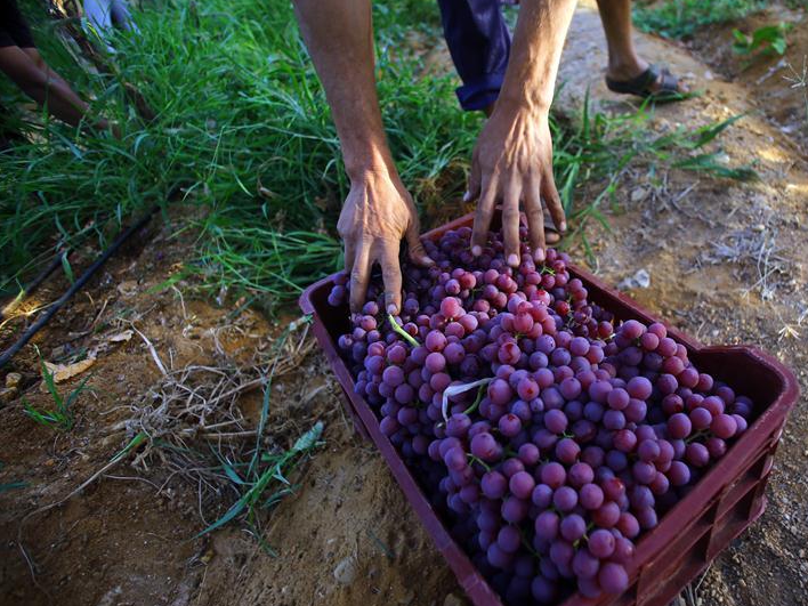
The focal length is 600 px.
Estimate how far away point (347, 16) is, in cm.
90.5
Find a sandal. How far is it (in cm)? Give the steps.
Pixel: (647, 83)
Edge pixels: (607, 86), (678, 82)
Size in pixels = √((678 - 607)² + (86 - 82)²) = 71 px
True size ≈ 19.0 cm
Depth = focal length × true size / size in pixels = 600 × 19.0 / 71 = 160.6 cm
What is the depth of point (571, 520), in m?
0.618
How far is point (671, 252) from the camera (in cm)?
121.9
